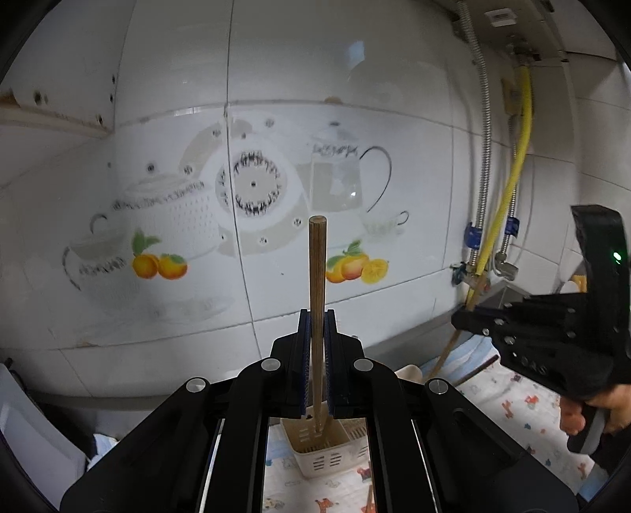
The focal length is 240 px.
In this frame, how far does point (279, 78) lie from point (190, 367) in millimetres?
372

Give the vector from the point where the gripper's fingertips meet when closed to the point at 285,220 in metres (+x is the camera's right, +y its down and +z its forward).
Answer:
(-0.035, -0.073, 0.132)

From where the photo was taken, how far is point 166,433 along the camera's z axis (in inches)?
1.79

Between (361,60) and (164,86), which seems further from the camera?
(361,60)

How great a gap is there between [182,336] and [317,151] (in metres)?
0.273

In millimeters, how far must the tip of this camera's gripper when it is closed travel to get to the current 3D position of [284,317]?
185

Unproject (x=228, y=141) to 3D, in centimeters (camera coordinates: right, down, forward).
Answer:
(-8.8, -11.2, 21.0)

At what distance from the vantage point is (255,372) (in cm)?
7.4

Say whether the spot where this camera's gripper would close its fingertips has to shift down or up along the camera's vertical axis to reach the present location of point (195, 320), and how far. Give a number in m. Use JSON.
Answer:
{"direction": "down", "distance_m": 0.043}

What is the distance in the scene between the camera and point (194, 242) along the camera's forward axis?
0.756 ft

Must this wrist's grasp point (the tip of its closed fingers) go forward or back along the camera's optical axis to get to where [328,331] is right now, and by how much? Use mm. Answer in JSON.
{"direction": "back", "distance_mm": 27}

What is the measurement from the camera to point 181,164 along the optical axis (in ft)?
0.652

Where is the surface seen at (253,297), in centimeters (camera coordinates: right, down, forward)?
(-7.6, 5.0, 27.8)

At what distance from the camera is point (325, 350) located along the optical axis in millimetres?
92

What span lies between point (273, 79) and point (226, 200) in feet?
0.453

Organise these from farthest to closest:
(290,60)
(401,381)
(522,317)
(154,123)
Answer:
(290,60) > (154,123) > (522,317) > (401,381)

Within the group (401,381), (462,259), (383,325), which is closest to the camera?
(401,381)

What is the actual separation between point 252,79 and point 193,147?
9.3 cm

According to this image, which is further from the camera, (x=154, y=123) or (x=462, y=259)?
(x=462, y=259)

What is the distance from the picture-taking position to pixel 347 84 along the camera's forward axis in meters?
0.231

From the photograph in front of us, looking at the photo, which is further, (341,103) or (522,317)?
(341,103)

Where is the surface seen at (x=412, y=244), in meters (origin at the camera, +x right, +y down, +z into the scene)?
(0.143, -0.016, 0.349)

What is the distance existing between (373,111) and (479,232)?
0.273 m

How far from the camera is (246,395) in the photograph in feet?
0.206

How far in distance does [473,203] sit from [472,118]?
0.525ft

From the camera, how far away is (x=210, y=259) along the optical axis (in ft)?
0.797

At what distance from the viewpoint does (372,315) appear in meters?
0.366
